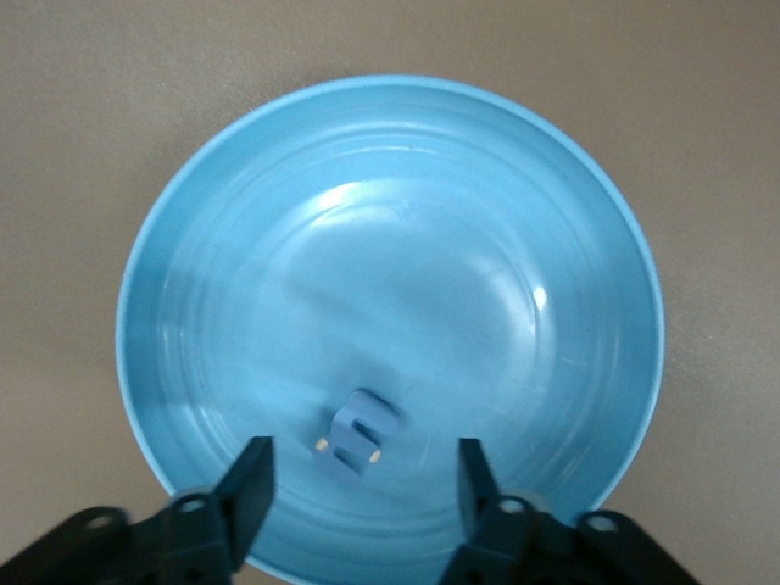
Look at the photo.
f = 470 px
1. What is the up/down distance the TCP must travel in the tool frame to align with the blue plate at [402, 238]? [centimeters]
up: 8.3 cm
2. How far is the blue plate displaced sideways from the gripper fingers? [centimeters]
right: 1.4 cm
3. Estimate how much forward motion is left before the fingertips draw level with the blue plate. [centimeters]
2.9 cm
